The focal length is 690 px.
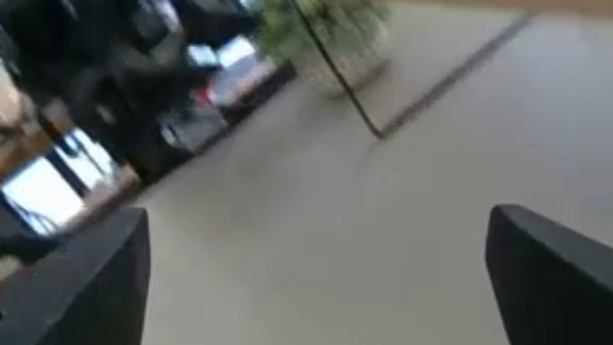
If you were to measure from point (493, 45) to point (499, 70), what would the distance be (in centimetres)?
5.3

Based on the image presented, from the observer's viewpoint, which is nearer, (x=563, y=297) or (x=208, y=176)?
(x=563, y=297)

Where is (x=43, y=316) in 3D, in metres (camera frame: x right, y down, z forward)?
(-0.027, 0.015, 0.070)

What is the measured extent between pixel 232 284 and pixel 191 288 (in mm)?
45

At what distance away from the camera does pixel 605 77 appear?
436mm

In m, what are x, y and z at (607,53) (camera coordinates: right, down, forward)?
(0.193, -0.077, 0.454)

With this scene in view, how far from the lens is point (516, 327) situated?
0.342 ft

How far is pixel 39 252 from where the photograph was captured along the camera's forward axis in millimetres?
733

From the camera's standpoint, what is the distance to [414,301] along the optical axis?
0.376 meters

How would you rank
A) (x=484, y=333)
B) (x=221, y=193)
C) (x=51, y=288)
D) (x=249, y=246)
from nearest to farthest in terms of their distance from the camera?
(x=51, y=288), (x=484, y=333), (x=249, y=246), (x=221, y=193)

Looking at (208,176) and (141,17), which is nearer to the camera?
(141,17)

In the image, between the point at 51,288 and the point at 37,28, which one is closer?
the point at 51,288

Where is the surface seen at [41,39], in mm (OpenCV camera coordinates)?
(-212, -106, 539)

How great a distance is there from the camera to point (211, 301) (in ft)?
1.638

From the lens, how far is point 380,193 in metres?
0.482

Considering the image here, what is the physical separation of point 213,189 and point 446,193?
0.287m

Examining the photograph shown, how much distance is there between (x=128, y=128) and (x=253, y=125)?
24.7 cm

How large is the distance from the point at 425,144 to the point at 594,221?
0.168 meters

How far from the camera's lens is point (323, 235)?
48.2 cm

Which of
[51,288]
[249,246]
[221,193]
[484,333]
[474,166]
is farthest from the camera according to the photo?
[221,193]

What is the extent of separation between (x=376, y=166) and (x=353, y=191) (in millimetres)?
27

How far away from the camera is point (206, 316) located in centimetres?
48.5

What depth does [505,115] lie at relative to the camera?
1.535 ft
